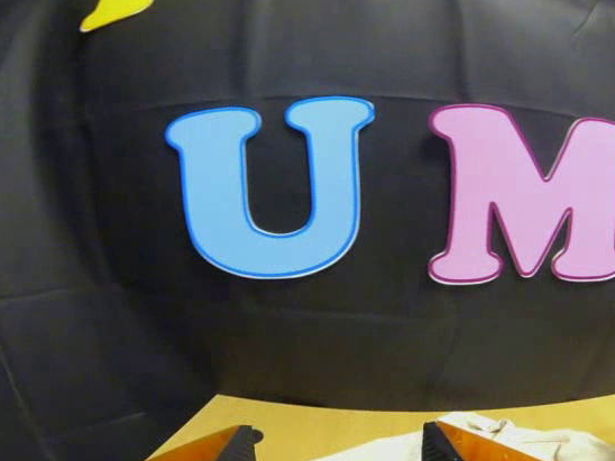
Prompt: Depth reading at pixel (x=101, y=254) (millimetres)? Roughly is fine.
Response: 644

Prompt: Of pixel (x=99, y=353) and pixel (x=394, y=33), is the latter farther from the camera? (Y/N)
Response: N

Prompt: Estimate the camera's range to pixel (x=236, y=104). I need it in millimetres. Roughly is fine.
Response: 531

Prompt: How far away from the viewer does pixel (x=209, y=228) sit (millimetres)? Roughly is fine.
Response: 562

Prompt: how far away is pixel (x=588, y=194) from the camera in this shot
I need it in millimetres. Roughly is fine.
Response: 439

